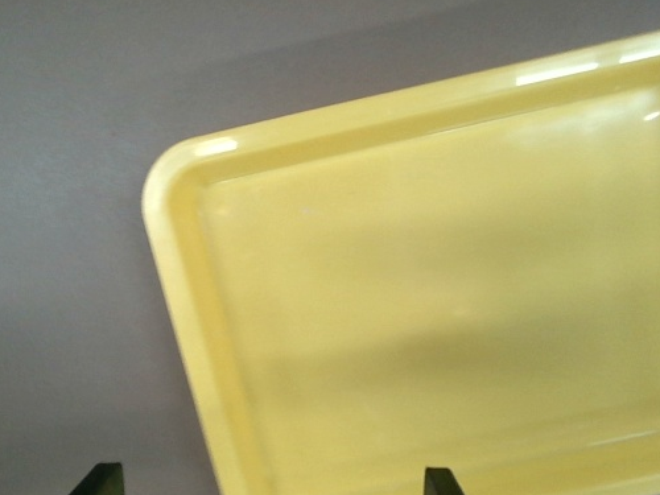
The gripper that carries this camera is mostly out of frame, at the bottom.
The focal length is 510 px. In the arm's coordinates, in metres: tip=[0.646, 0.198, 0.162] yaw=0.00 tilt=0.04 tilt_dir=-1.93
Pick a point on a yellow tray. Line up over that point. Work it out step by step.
Yellow tray: pixel (465, 275)
Where the gripper would land: (296, 346)
Offset right in the image ≈ 0.105 m
Offset up in the image ≈ 0.044 m
Image right, in the arm's axes = (cos(yaw), sin(yaw)) = (cos(0.00), sin(0.00)) = (1.000, 0.000)
Image up, in the arm's axes = (-sin(yaw), cos(yaw)) = (0.000, 1.000)
Move = offset right × image right + offset up × image up = 0.105 × (1.000, 0.000) + 0.044 × (0.000, 1.000) = (0.105, 0.044) m
New position = tip + move = (0.646, 0.198) + (0.105, 0.044) = (0.751, 0.242) m
Distance to move = √(0.105² + 0.044²) = 0.114 m
Lined up already (within 0.02 m)? 0.114 ≥ 0.02, so no
